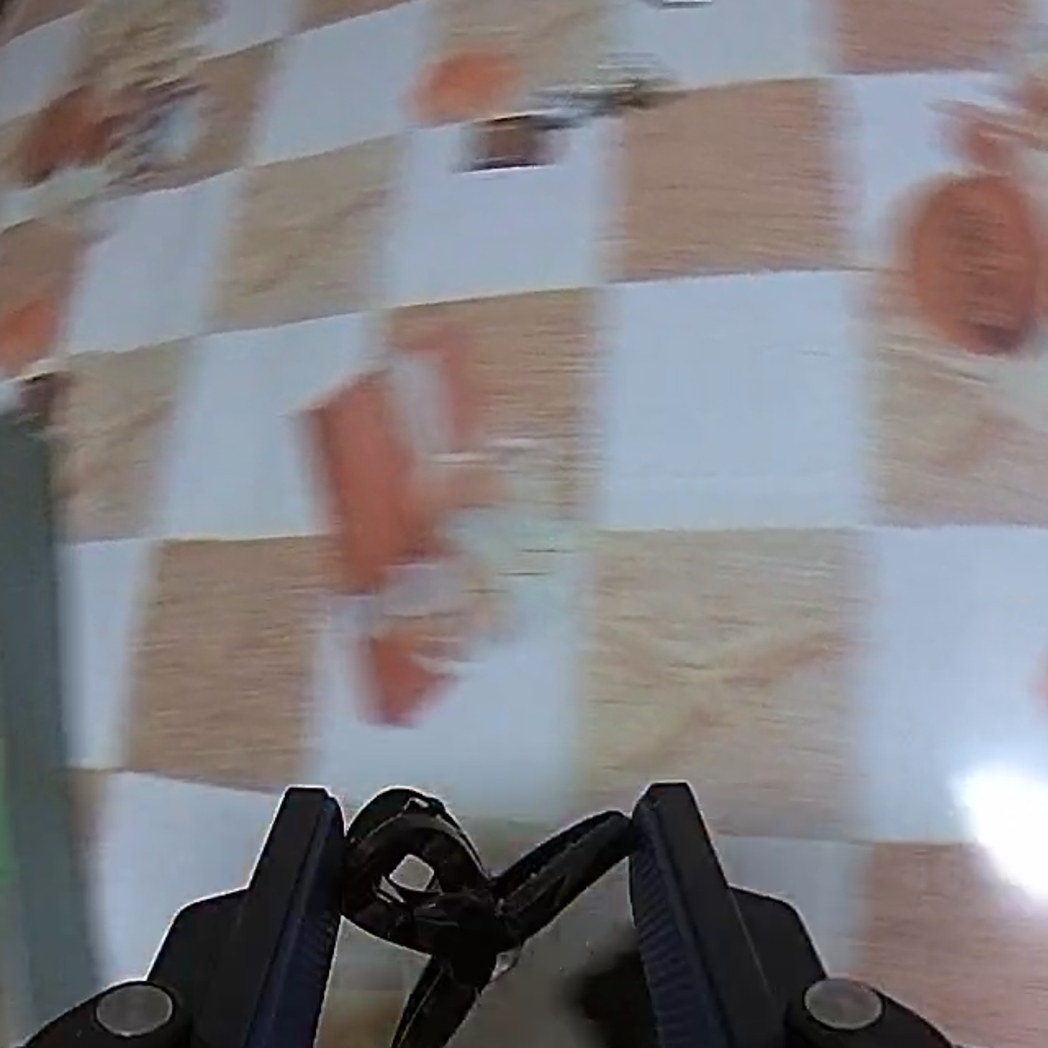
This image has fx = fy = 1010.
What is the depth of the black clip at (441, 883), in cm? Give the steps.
Physical size ≈ 2.6 cm
Edge pixels: (360, 810), (516, 952)
Size in the image = √((516 - 360)² + (952 - 810)²) = 211 px
Distance = focal length × physical size / size in the image = 1010 × 2.6 / 211 = 12.4 cm
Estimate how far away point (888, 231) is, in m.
0.227
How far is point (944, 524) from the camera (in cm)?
20.3
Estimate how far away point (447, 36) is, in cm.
30.3
